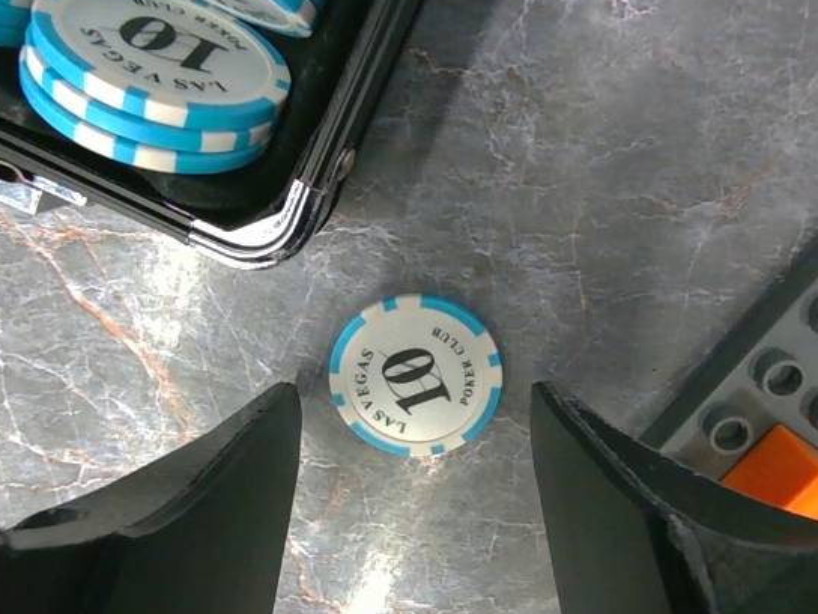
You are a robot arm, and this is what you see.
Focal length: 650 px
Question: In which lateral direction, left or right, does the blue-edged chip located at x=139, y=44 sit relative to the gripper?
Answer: left

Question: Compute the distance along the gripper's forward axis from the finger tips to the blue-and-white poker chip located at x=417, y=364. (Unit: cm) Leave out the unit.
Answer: 0.6

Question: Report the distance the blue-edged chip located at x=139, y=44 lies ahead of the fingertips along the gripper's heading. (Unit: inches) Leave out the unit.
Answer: 0.6

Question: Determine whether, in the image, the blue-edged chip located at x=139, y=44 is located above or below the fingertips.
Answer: above

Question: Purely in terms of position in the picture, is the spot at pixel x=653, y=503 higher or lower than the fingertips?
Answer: lower

